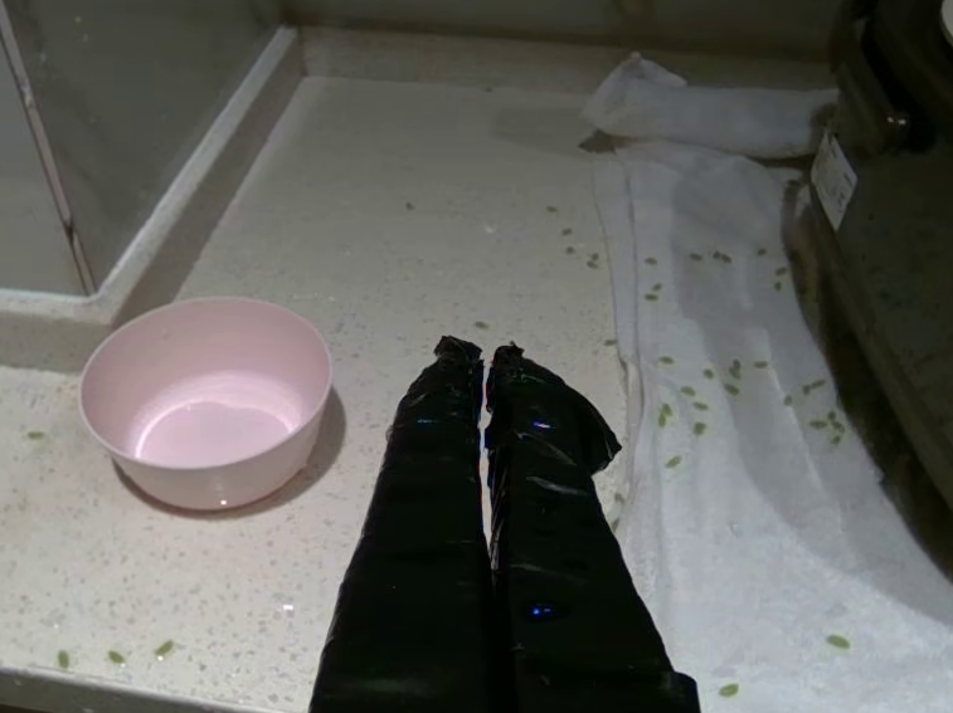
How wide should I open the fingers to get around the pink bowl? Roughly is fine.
11 centimetres
